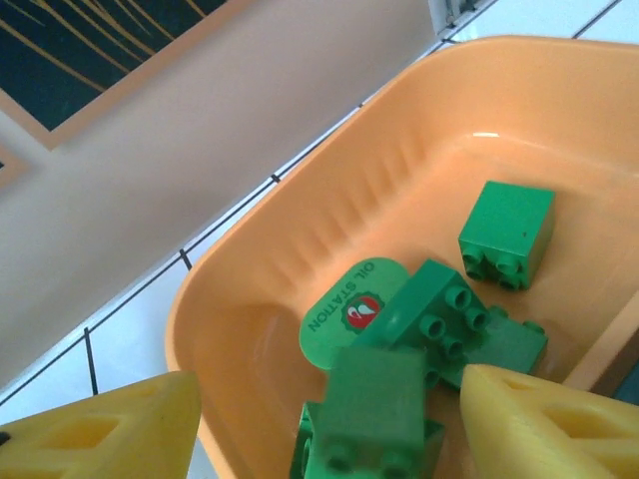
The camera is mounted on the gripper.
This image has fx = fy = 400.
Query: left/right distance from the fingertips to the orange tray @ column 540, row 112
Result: 11.9 centimeters right
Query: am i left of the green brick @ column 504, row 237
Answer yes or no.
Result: yes
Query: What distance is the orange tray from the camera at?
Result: 21.5 centimeters
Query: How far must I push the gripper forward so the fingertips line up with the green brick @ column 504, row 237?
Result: 9.3 centimeters
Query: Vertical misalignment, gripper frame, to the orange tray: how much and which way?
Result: 4.1 centimeters up
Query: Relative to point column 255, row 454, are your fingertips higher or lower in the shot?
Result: higher
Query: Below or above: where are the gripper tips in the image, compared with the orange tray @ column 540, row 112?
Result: below
